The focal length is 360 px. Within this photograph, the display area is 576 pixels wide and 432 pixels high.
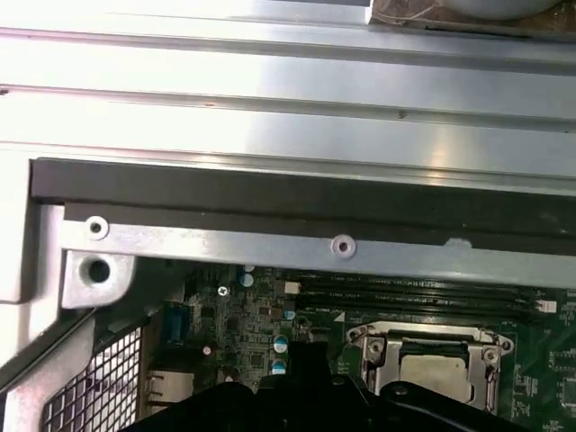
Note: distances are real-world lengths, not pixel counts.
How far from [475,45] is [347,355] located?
0.227 m

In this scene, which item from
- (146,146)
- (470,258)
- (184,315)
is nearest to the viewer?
(470,258)

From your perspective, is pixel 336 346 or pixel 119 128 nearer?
pixel 336 346

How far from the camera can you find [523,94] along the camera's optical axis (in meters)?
0.245

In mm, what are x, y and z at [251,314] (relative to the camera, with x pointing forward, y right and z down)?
(219, -21, 58)

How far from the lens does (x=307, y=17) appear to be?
0.247 m

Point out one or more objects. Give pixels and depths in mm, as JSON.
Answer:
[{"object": "case wall", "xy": [271, 244], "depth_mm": 71}]

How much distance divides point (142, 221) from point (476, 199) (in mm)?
67

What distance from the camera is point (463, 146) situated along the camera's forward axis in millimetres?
245

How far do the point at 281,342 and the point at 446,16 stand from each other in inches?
9.33

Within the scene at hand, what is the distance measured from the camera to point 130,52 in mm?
243

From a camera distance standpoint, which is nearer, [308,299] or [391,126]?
[308,299]

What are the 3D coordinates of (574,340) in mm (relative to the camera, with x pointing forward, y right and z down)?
(217, 178, 74)

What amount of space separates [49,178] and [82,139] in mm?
198

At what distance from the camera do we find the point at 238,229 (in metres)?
0.071

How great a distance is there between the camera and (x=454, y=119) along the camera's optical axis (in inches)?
9.69

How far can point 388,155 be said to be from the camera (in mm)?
245

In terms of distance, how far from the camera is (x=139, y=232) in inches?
2.83
